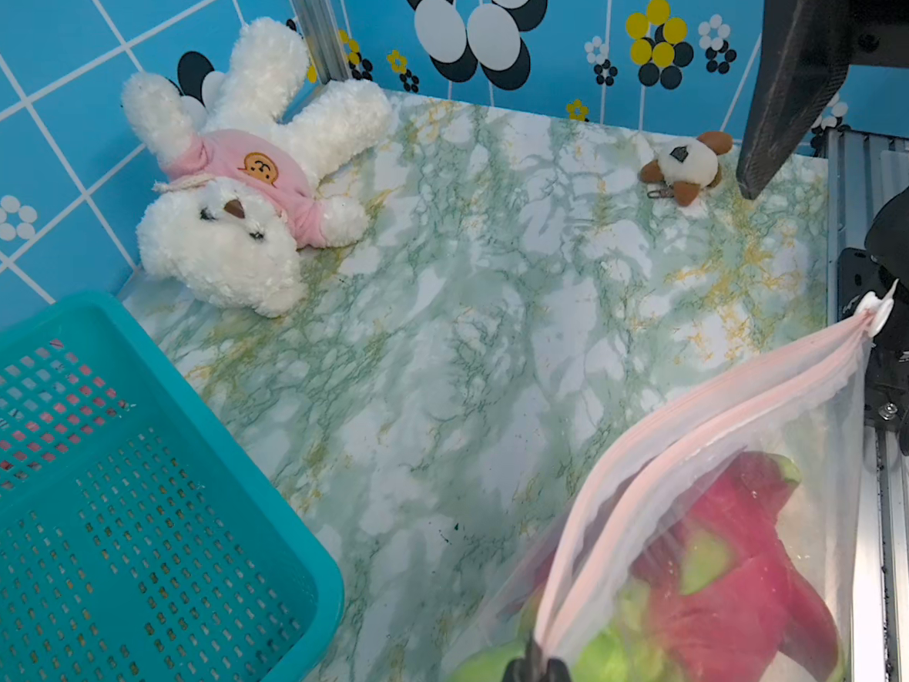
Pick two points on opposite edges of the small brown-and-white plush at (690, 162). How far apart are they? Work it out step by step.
Actual span ≈ 9.1 cm
Opposite edges: (666, 192), (716, 131)
Span in pixels = √((716 − 666)² + (192 − 131)²) = 79 px
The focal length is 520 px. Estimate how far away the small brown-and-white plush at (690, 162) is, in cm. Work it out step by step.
Depth = focal length × actual span / span in pixels = 520 × 9.1 / 79 = 59.9 cm
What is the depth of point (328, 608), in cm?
28.2
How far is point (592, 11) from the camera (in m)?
0.652
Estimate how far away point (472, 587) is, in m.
0.385
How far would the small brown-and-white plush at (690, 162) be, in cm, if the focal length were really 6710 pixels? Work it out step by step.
Depth = focal length × actual span / span in pixels = 6710 × 9.1 / 79 = 772.9 cm
